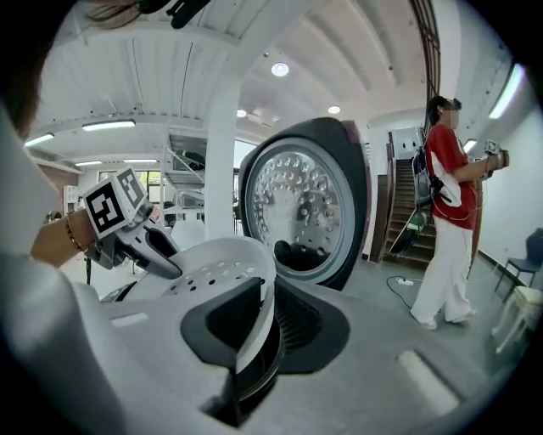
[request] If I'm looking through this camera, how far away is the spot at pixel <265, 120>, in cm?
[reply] About 567.3 cm from the camera.
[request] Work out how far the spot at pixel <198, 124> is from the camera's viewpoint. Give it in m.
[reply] 2.208 m from the camera.
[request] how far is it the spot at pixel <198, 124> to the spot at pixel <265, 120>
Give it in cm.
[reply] Estimated: 467.2 cm.
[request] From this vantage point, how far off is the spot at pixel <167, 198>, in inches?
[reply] Close to 189.8 in.
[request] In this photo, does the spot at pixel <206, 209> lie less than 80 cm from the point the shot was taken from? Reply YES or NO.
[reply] NO
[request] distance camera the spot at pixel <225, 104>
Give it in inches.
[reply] Maybe 43.3 in.
